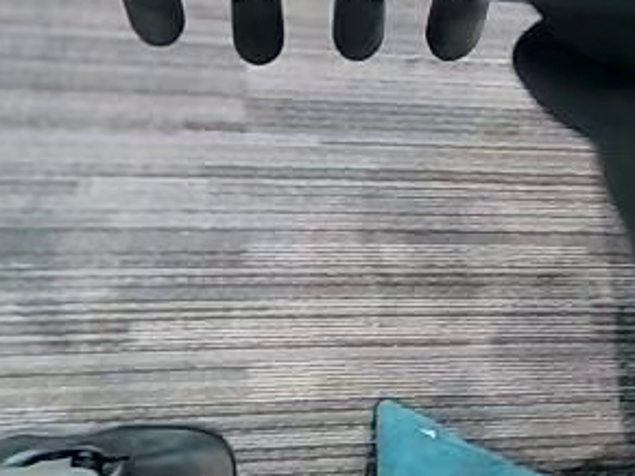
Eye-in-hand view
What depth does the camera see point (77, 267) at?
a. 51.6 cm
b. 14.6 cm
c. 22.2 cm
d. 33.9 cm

a

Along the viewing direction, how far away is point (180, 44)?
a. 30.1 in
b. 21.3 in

b

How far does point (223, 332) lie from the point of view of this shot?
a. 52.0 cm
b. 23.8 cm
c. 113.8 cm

a

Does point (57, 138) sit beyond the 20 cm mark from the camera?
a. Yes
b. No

a

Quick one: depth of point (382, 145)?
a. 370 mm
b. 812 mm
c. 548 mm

c

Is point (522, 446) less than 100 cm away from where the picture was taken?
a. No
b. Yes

b

